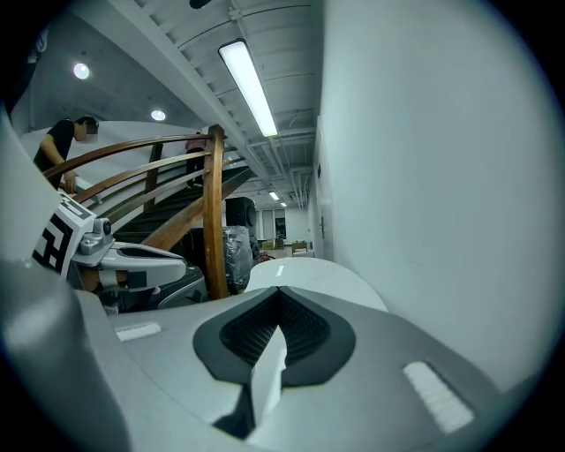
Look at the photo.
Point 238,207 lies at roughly 257 centimeters from the camera.
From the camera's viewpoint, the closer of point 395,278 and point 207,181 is point 395,278.
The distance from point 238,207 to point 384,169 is 252 centimeters.
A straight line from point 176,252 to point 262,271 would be 125 centimeters long.
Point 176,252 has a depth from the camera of 133 centimeters.
